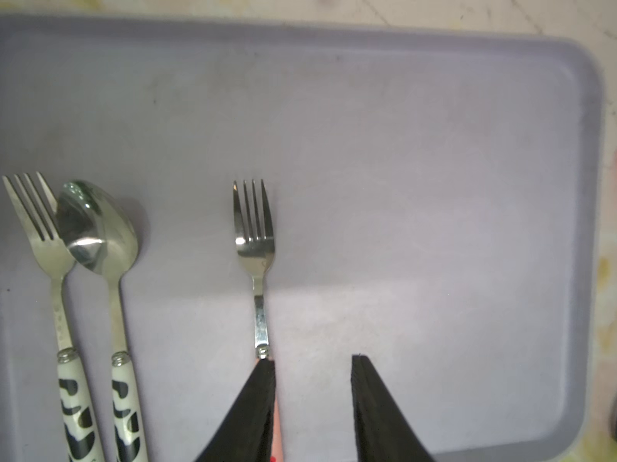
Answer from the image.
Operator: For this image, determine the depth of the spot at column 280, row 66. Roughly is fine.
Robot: Close to 16 cm.
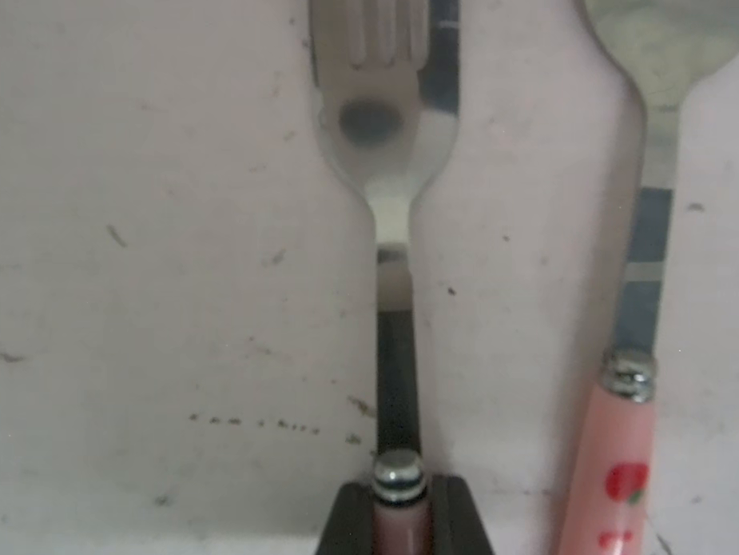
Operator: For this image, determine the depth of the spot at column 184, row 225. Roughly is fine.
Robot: Close to 9 cm.
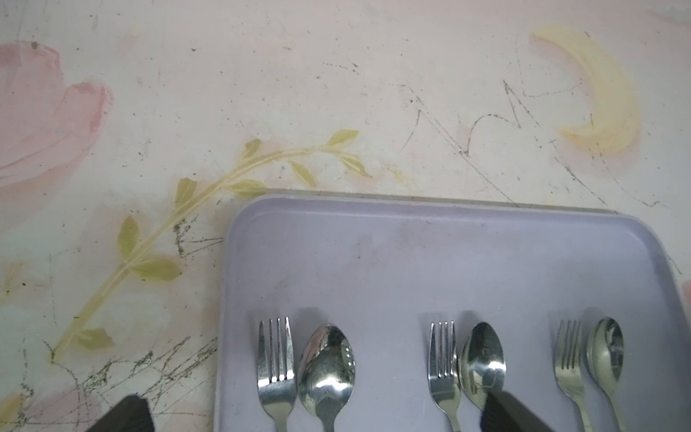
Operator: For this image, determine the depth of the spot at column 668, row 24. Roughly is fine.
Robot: Close to 49 cm.
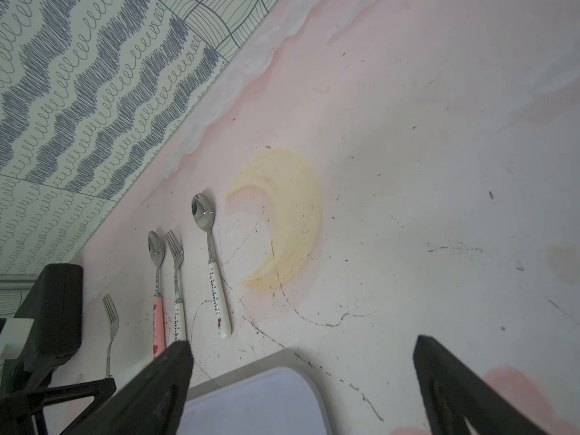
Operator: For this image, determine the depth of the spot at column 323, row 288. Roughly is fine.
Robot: Close to 22 cm.
